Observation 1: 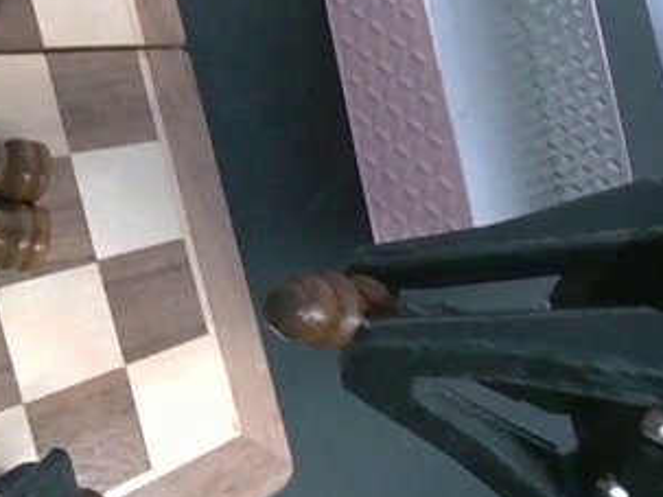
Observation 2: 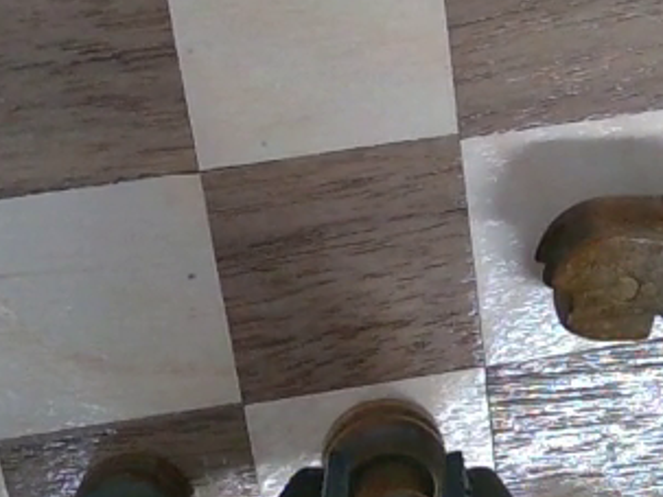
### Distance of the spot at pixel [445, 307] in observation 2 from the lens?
~10.6 cm

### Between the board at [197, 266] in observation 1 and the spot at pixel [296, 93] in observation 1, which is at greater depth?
The spot at pixel [296, 93] in observation 1

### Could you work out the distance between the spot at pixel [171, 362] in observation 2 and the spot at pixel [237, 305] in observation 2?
~1.1 cm

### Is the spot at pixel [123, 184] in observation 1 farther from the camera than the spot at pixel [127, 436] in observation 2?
Yes

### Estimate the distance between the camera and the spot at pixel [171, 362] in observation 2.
~10.7 cm

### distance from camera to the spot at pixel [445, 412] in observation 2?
~11.0 cm

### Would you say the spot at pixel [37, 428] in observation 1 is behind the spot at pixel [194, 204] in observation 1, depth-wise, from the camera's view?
No

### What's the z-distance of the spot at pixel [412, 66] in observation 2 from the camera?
~9.8 cm

